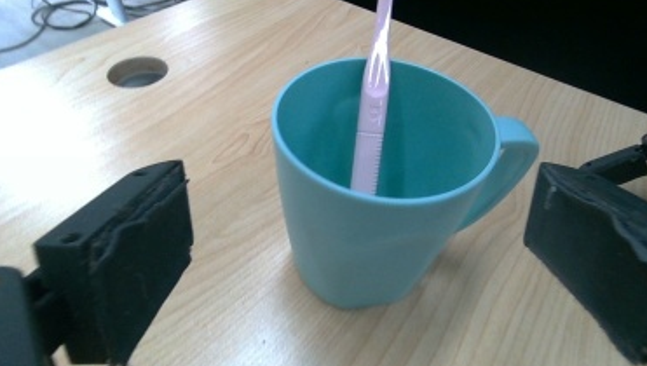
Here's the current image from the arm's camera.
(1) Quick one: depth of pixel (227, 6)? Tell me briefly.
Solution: In this image, the depth of pixel (227, 6) is roughly 43.0 cm.
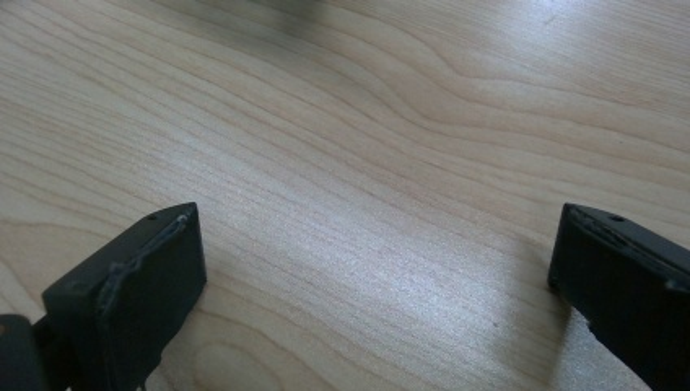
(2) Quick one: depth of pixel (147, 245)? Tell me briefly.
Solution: In this image, the depth of pixel (147, 245) is roughly 6.6 cm.
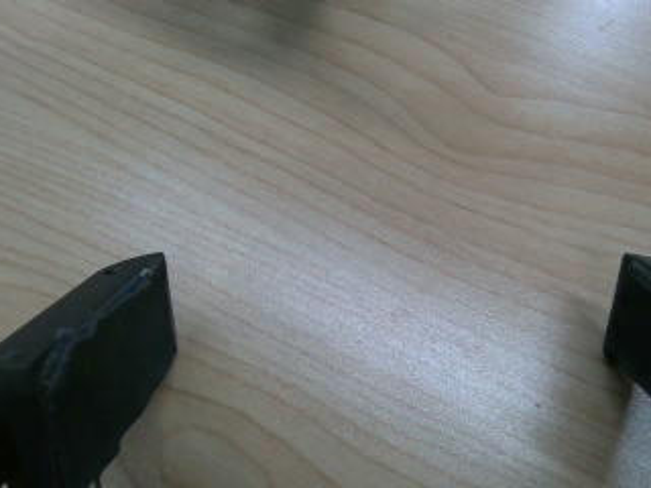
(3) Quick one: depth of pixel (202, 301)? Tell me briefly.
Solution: In this image, the depth of pixel (202, 301) is roughly 10.5 cm.
